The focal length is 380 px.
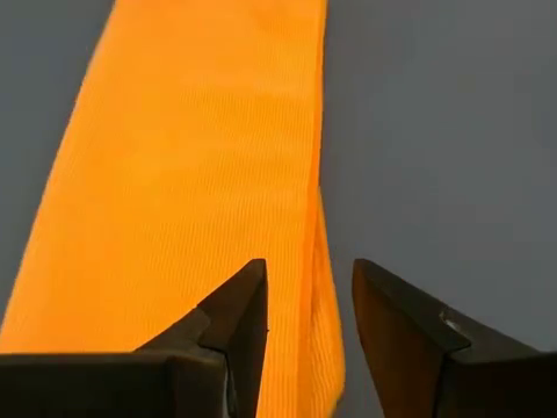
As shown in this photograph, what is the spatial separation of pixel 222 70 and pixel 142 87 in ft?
0.169

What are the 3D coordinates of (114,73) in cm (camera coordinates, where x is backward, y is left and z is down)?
(-23.7, 10.5, -8.6)

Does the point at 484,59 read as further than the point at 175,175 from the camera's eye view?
Yes

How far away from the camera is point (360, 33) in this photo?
0.972 ft

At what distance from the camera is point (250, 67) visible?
24.5cm

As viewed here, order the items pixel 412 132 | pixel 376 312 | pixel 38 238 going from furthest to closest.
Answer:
1. pixel 412 132
2. pixel 38 238
3. pixel 376 312

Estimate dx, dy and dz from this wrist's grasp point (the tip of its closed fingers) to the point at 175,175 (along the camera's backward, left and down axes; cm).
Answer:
(-9.9, 6.6, -3.8)

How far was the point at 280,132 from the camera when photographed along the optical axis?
0.732 feet

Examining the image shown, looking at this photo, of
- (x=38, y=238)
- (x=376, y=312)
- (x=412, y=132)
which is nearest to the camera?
(x=376, y=312)

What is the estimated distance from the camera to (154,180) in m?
0.207

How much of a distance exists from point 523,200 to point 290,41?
0.597 feet

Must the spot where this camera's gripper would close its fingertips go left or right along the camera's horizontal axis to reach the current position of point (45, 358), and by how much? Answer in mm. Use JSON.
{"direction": "left", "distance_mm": 32}

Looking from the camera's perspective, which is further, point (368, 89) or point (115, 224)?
point (368, 89)

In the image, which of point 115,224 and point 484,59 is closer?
point 115,224

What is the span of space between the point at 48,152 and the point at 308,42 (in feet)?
0.593

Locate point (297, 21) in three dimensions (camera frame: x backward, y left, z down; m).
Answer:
(-0.262, -0.013, -0.130)

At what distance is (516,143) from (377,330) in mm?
231

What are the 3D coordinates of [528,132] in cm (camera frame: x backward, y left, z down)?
(-26.0, -17.3, -5.3)

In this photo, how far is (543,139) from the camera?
0.258 meters

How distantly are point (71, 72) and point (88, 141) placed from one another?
0.251ft

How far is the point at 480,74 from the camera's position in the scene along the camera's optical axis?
0.932ft

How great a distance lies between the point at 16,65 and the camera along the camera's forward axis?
0.843 feet

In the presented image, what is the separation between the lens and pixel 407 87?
0.892 feet

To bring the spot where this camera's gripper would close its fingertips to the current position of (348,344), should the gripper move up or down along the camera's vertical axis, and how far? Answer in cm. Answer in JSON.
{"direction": "down", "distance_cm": 4.6}

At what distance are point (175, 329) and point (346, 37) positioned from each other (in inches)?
11.16

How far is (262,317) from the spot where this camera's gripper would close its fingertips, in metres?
0.023

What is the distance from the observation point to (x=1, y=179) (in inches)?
8.46
